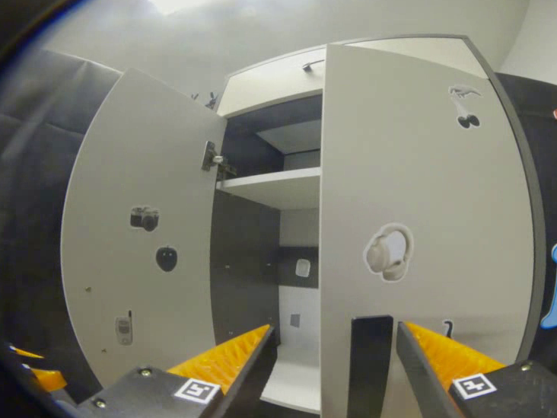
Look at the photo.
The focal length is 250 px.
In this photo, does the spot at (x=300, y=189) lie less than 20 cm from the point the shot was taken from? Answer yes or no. no
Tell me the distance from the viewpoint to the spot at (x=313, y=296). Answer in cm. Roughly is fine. 60 cm
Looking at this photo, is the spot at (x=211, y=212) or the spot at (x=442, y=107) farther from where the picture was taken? the spot at (x=211, y=212)
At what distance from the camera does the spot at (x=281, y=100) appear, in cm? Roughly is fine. 40 cm
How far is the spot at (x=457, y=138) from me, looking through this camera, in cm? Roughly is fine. 19 cm
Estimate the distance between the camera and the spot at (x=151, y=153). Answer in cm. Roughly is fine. 32 cm
